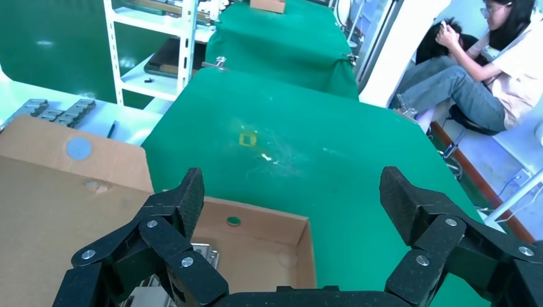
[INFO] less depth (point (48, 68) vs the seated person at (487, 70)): seated person at (487, 70)
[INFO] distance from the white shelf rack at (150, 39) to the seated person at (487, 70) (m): 2.37
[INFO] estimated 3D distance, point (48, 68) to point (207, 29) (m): 1.21
